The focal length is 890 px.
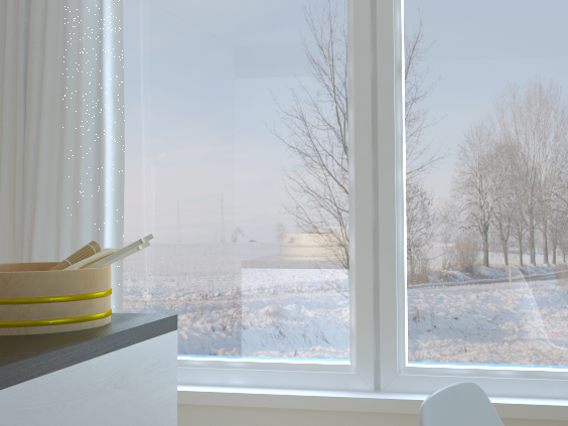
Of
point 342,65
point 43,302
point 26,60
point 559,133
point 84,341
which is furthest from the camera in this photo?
point 26,60

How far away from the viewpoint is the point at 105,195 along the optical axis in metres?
3.47

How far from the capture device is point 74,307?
2.07 metres

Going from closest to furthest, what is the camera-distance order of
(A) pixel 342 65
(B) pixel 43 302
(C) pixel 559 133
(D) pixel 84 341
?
(D) pixel 84 341 → (B) pixel 43 302 → (C) pixel 559 133 → (A) pixel 342 65

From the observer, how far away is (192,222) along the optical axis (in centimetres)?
355

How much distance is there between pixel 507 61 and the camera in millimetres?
3203

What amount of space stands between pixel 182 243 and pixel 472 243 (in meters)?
1.14

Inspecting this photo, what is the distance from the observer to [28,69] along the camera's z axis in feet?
11.6

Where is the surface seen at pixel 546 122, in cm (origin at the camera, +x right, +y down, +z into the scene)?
(95, -33, 317)

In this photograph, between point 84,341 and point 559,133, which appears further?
point 559,133

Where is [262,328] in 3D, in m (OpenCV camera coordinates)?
(-0.08, 0.44, 3.48)

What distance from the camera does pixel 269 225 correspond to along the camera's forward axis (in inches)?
136

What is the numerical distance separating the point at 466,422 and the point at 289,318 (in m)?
1.83

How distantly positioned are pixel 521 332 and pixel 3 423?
2.07 meters

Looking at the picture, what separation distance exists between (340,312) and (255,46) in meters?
1.08

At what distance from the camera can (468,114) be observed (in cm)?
324

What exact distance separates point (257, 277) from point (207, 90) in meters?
0.76

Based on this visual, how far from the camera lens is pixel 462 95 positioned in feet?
10.7

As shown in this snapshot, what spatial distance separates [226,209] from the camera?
3514mm

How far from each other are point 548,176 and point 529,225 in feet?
0.62

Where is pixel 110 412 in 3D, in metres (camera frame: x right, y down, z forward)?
(-0.38, 0.43, 2.01)

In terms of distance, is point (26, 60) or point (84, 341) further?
point (26, 60)
